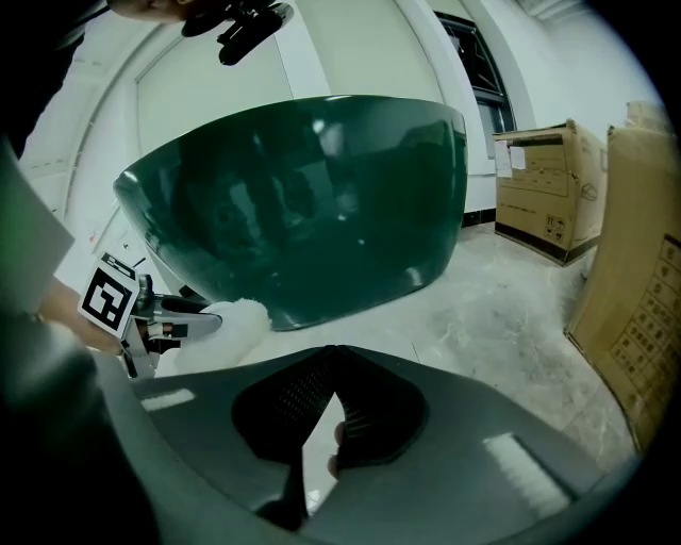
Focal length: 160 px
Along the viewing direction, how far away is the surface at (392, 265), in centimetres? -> I'd estimate 38.9cm.
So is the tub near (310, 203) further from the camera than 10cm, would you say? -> yes
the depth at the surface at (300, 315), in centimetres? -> The surface at (300, 315) sits about 42.3cm away.
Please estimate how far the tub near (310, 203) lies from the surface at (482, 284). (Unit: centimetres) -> Best guess: 56.5cm.
